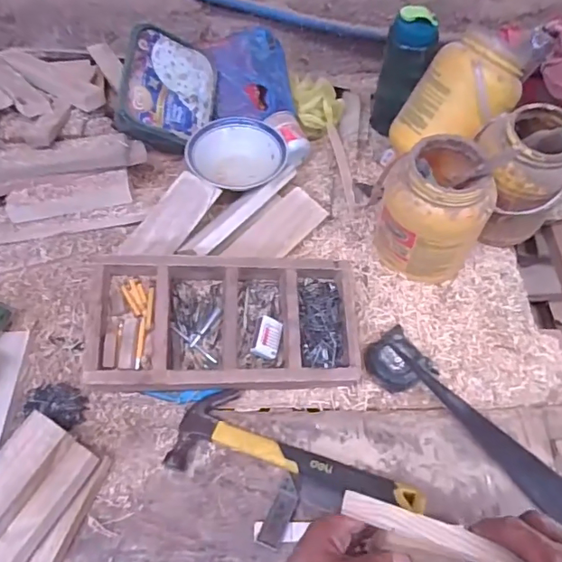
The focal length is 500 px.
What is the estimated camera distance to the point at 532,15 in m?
1.04

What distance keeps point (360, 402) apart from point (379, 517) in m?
0.30

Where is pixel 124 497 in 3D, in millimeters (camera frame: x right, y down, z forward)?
(-206, 284, 659)

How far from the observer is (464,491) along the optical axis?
65.4cm

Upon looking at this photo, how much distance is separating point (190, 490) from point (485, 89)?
2.454ft

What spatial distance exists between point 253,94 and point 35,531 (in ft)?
2.50

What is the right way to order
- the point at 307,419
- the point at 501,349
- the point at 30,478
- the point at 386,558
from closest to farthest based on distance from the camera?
1. the point at 386,558
2. the point at 30,478
3. the point at 307,419
4. the point at 501,349

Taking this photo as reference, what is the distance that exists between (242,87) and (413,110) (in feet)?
1.03

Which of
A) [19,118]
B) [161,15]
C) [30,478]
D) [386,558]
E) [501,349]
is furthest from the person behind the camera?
[161,15]

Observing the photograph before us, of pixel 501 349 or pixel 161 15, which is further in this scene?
pixel 161 15

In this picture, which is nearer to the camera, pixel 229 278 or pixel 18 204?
pixel 229 278

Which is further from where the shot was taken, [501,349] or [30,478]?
[501,349]

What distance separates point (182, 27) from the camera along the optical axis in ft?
3.45

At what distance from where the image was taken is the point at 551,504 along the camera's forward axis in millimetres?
639

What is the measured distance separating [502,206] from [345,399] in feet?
1.28

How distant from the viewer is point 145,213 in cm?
83.0

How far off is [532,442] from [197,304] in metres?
0.51

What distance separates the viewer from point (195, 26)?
3.500 ft

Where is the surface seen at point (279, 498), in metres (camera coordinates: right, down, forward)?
(-0.002, 0.278, 0.644)

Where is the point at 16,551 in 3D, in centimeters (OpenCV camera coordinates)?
(-30.7, 31.4, 58.3)

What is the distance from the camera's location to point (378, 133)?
1.03 m

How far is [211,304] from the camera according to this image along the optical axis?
2.494 feet

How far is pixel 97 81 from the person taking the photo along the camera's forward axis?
3.229ft
